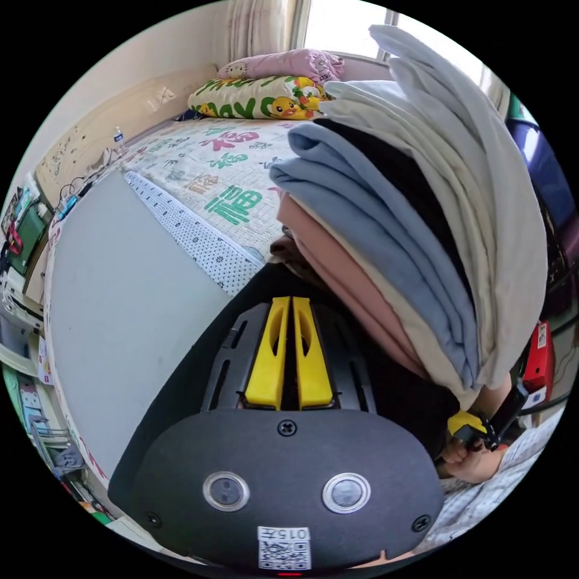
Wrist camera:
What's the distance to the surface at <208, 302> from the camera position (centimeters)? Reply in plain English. The distance from the camera to the surface at <208, 302> is 19.6 centimeters.
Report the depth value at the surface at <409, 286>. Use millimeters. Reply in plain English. The camera sees the surface at <409, 286> at a depth of 145 millimeters.
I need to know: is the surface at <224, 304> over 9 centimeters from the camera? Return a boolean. true
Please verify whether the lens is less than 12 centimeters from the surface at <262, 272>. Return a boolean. false
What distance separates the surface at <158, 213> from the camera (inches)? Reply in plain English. Relative to the camera, the surface at <158, 213> sits at a depth of 10.2 inches.
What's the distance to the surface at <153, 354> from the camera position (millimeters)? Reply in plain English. Measured from the camera, the surface at <153, 354> is 163 millimeters away.
